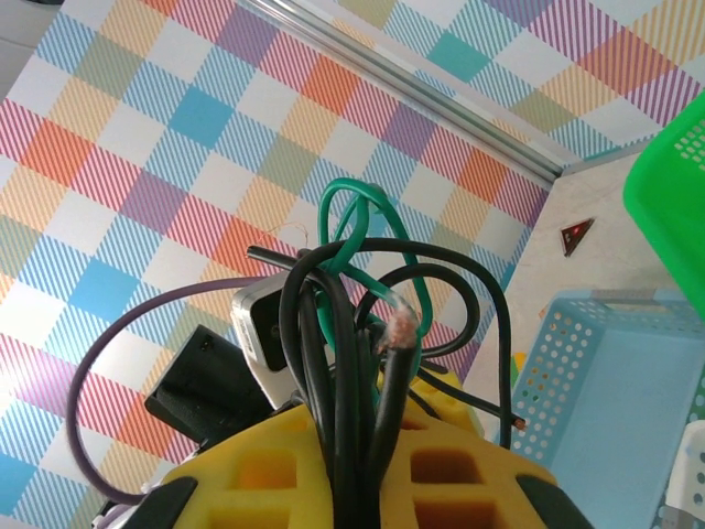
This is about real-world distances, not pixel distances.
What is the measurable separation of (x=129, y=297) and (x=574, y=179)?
820 millimetres

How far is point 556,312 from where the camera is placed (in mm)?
535

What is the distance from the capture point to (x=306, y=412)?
0.084m

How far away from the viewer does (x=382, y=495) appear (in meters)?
0.063

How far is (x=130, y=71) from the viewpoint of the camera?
758mm

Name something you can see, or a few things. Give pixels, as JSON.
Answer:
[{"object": "strands", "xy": [353, 299]}]

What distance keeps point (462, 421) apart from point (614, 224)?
57.4 cm

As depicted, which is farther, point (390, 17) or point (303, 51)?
point (303, 51)

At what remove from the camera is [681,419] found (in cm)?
32.6

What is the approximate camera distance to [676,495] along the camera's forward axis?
30.6 cm

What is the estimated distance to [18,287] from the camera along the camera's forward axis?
724 mm

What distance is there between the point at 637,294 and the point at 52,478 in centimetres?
91.4

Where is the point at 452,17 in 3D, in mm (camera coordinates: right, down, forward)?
(156, -370, 639)

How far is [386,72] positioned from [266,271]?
1.436ft

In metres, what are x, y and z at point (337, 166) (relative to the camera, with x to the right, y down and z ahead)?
(-0.018, -0.187, 0.820)

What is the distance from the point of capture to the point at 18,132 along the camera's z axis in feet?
2.380

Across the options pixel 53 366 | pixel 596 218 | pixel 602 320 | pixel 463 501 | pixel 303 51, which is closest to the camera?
pixel 463 501

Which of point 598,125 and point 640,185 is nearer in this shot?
point 640,185
